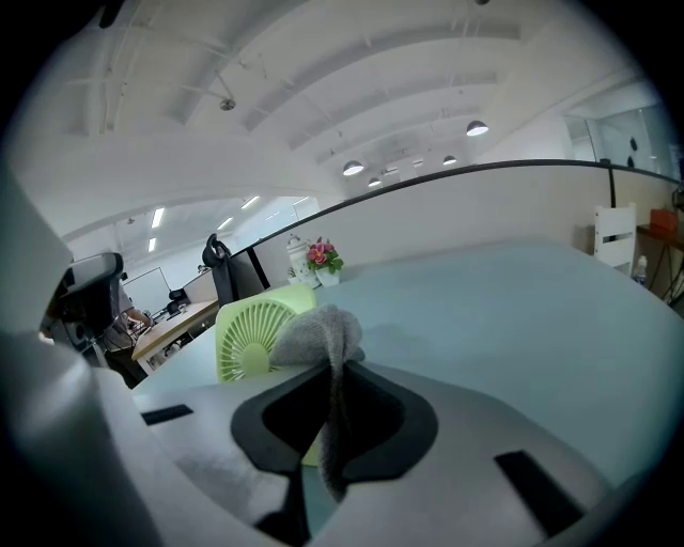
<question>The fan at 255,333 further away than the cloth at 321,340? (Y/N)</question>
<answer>Y</answer>
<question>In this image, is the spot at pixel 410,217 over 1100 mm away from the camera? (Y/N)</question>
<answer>N</answer>
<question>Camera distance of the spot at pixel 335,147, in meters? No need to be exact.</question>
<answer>3.98 m from the camera.</answer>
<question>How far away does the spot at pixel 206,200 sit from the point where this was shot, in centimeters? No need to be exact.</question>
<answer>Roughly 204 cm from the viewpoint.</answer>
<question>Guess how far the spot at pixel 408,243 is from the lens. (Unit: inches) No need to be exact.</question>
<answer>I'd estimate 21 in.</answer>
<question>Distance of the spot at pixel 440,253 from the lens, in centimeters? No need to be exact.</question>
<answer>Roughly 47 cm.</answer>
